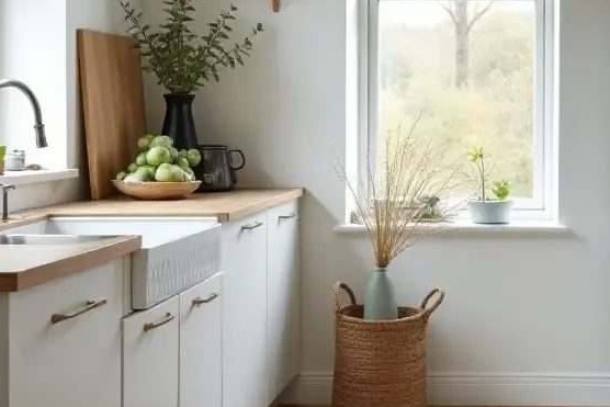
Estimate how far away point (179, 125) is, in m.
4.551
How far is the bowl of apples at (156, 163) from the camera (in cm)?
411.1
